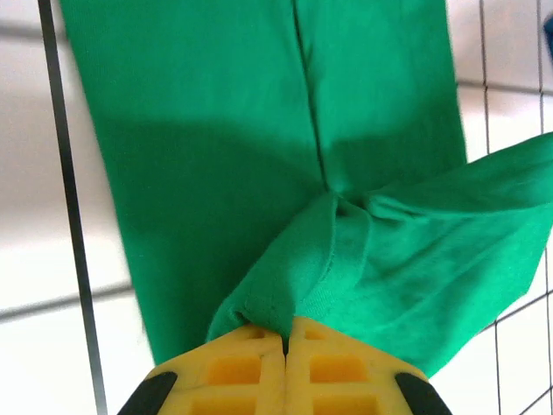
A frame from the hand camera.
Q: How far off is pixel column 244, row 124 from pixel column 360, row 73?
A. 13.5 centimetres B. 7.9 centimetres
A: B. 7.9 centimetres
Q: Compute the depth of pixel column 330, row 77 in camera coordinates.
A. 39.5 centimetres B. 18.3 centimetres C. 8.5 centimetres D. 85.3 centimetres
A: B. 18.3 centimetres
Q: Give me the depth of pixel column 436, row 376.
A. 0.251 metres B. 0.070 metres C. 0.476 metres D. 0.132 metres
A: A. 0.251 metres
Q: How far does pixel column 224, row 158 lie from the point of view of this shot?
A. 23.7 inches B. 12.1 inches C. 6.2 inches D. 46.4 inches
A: C. 6.2 inches
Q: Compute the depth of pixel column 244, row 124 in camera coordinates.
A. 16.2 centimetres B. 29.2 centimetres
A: A. 16.2 centimetres
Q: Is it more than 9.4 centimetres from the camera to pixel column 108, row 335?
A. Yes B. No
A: A. Yes
